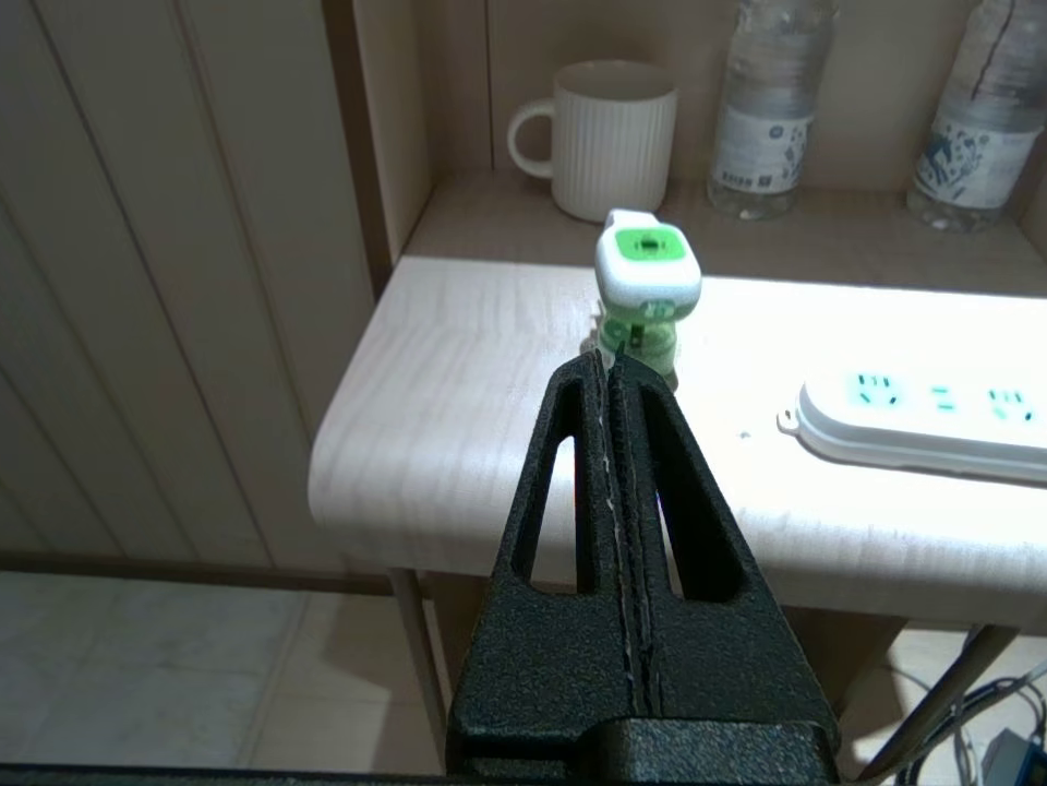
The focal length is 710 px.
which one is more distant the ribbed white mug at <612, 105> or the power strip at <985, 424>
I think the ribbed white mug.
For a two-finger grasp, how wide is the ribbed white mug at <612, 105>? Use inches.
Close to 4.7 inches.
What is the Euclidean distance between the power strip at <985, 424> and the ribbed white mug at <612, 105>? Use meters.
I'd say 0.302 meters.
